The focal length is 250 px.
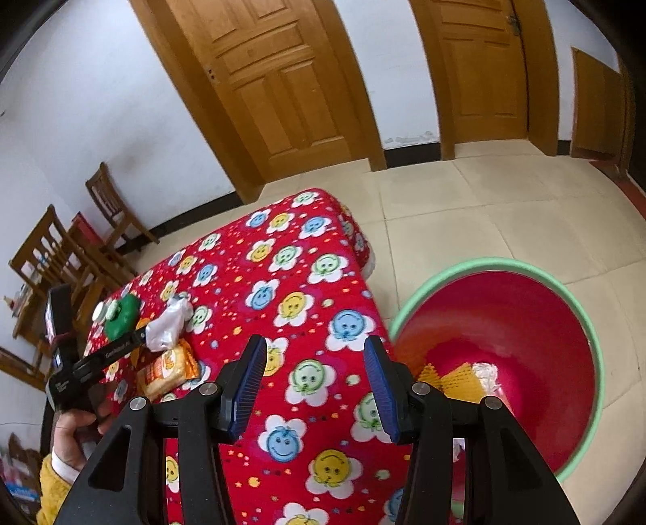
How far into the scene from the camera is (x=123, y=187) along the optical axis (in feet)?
4.91

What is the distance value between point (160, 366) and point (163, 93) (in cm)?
160.5

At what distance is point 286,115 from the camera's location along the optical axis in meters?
1.33

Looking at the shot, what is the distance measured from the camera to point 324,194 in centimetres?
35.3

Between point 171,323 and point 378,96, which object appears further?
point 378,96

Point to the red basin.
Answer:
(565, 323)

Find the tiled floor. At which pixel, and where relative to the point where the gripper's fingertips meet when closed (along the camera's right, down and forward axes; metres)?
[485, 210], offset (0.767, -0.337, 0.801)

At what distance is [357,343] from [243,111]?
1.66 m

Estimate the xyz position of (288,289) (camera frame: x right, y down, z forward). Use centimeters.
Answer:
(-2.8, 1.3, 24.6)

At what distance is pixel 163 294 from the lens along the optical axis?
1.069ft

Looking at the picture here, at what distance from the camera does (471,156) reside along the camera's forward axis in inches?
47.25

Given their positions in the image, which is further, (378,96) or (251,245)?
(378,96)

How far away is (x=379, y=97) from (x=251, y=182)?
39.97 inches

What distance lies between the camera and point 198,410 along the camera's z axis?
6.3cm

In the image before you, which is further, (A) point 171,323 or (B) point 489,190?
(B) point 489,190

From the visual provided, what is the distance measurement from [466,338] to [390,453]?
246 mm

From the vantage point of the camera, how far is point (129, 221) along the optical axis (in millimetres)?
1600

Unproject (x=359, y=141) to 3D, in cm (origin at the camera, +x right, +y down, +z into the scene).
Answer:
(27.2, -85.9, 142.0)

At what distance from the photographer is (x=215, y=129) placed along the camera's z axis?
48.90 inches
